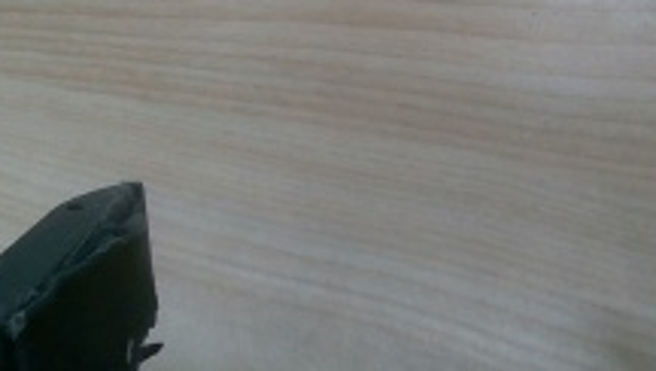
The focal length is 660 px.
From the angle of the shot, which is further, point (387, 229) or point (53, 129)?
point (53, 129)

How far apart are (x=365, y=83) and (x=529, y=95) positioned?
0.036m

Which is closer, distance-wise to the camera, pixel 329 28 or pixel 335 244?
pixel 335 244

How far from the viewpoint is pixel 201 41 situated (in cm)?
16.0

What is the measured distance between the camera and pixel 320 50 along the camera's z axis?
6.06 inches

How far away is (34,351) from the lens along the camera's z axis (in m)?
0.066

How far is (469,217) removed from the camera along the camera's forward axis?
0.414 feet

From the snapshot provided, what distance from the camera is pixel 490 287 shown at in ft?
0.388

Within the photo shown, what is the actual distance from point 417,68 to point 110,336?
93 millimetres

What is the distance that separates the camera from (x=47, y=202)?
14.1cm

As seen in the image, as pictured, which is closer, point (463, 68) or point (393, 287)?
point (393, 287)

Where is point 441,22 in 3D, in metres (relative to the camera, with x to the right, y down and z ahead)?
(0.027, -0.038, 0.154)

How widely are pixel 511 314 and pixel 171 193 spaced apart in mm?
72

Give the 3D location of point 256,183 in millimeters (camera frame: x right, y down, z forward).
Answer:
(-14, 0, 136)

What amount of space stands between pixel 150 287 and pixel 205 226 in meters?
0.041

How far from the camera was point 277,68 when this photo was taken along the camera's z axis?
0.500 feet

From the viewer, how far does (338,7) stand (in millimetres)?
161

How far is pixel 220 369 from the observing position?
117mm

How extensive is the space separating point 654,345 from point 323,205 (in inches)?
2.55

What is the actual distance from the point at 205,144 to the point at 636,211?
8.9 centimetres

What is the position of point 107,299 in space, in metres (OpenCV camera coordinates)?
(-0.026, 0.014, 0.080)
